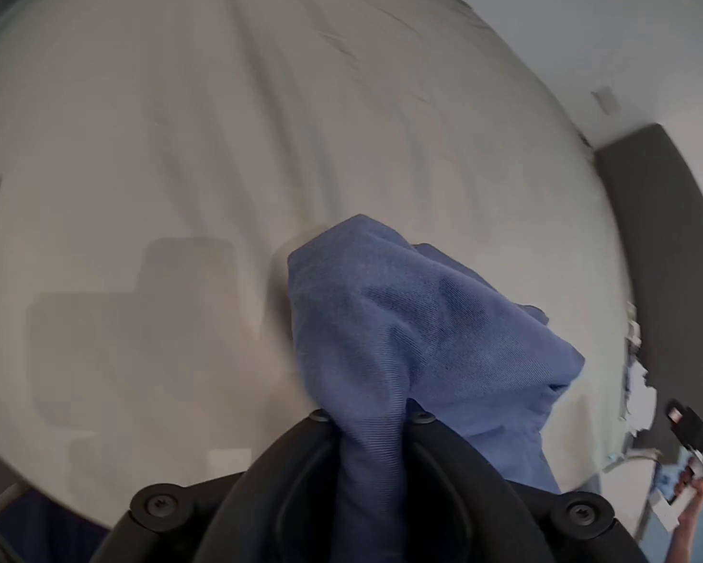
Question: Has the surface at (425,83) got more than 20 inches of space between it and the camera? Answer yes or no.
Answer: no

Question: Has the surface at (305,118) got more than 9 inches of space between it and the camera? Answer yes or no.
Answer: no

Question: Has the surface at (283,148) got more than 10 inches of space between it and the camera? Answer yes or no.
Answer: no

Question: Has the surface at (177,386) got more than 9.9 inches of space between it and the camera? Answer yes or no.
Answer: no

